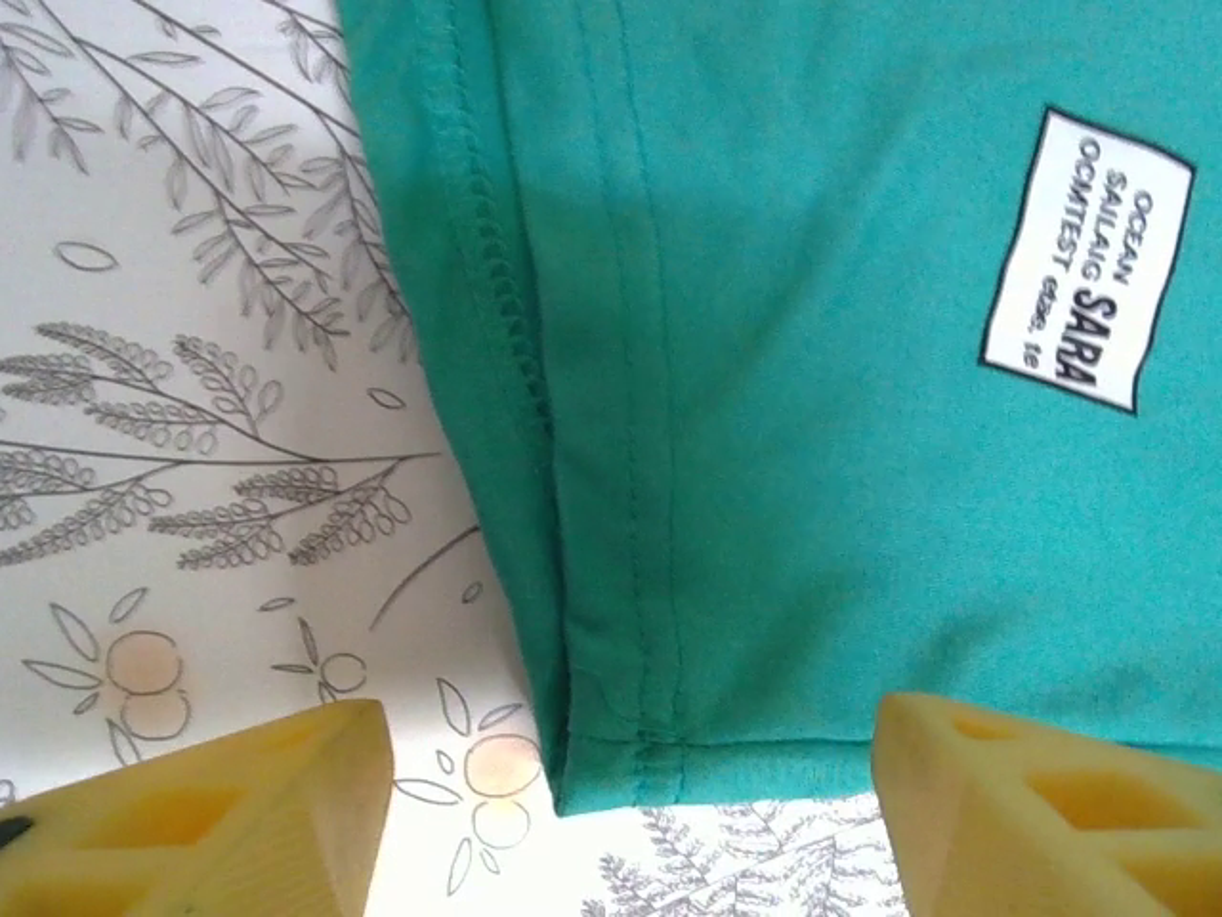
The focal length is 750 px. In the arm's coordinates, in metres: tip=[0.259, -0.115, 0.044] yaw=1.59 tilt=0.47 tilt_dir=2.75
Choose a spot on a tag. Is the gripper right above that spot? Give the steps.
Tag: at (1104, 201)
Going straight down, the gripper lands at: (599, 671)
Offset right in the picture ≈ 0.097 m
Offset up in the picture ≈ 0.079 m
Picture right, in the arm's axes = (cos(yaw), sin(yaw)) = (cos(1.59), sin(1.59)) = (-0.019, 1.000)
Picture up, in the arm's axes = (-sin(yaw), cos(yaw)) = (-1.000, -0.019)
Move = offset right × picture right + offset up × picture up = 0.097 × (-0.019, 1.000) + 0.079 × (-1.000, -0.019) = (-0.081, 0.095) m
New position = tip + move = (0.259, -0.115) + (-0.081, 0.095) = (0.178, -0.020) m
Distance to move = √((-0.081)² + 0.095²) = 0.125 m
Lined up (within 0.02 m)? 0.125 ≥ 0.02, so no
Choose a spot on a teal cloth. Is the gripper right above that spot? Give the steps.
Teal cloth: at (701, 234)
Going straight down, the gripper lands at: (599, 671)
Offset right in the picture ≈ 0.019 m
Offset up in the picture ≈ 0.071 m
Picture right, in the arm's axes = (cos(yaw), sin(yaw)) = (cos(1.59), sin(1.59)) = (-0.019, 1.000)
Picture up, in the arm's axes = (-sin(yaw), cos(yaw)) = (-1.000, -0.019)
Move = offset right × picture right + offset up × picture up = 0.019 × (-0.019, 1.000) + 0.071 × (-1.000, -0.019) = (-0.071, 0.018) m
New position = tip + move = (0.259, -0.115) + (-0.071, 0.018) = (0.188, -0.097) m
Distance to move = √((-0.071)² + 0.018²) = 0.073 m
Lined up (within 0.02 m)? 0.073 ≥ 0.02, so no
